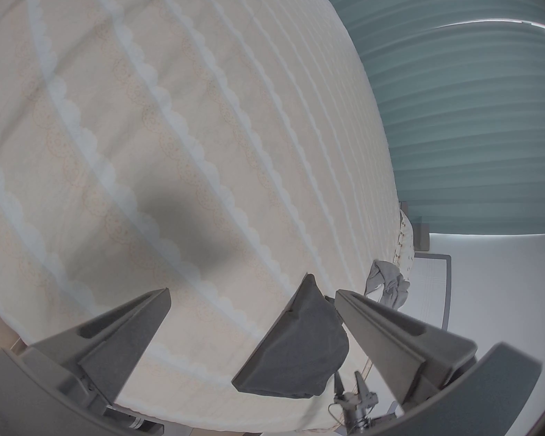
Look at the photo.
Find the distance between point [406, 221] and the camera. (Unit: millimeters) 1247 mm
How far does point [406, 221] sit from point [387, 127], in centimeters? 74.6 cm
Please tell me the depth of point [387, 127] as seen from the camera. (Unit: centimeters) 119.9 cm
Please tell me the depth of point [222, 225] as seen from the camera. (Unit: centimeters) 17.5 cm
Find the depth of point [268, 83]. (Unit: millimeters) 217 mm
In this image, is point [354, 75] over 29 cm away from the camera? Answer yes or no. yes
